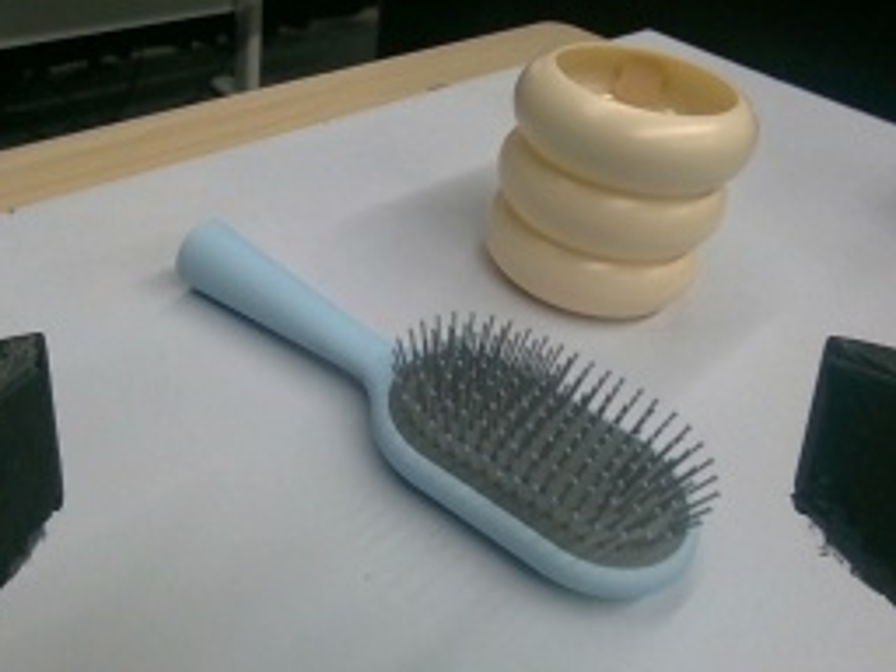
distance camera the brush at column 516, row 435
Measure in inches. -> 10.1 in.
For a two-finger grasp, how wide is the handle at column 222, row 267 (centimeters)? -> 2.4 cm.
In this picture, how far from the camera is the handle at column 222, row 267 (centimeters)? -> 31.5 cm.
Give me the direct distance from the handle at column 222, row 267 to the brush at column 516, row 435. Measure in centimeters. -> 13.8 cm.
